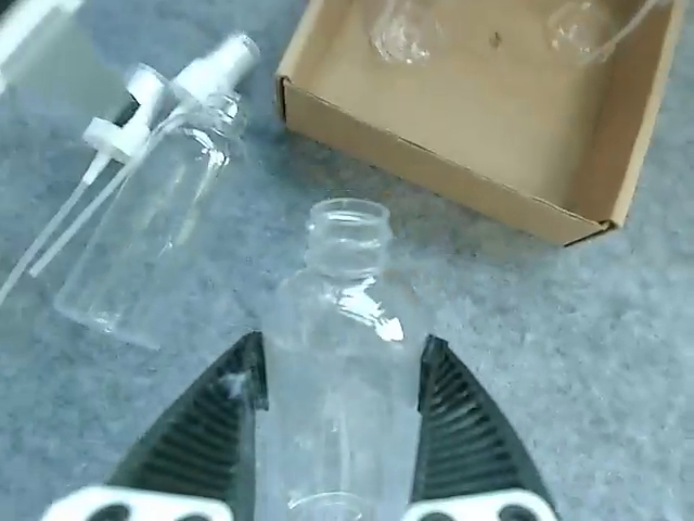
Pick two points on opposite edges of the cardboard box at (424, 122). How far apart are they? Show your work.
Actual size ≈ 16.1 cm
Opposite edges: (286, 122), (654, 122)
Size in pixels = 654 - 286 = 368 px
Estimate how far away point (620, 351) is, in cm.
23.1
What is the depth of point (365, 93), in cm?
24.4
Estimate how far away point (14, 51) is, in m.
0.13
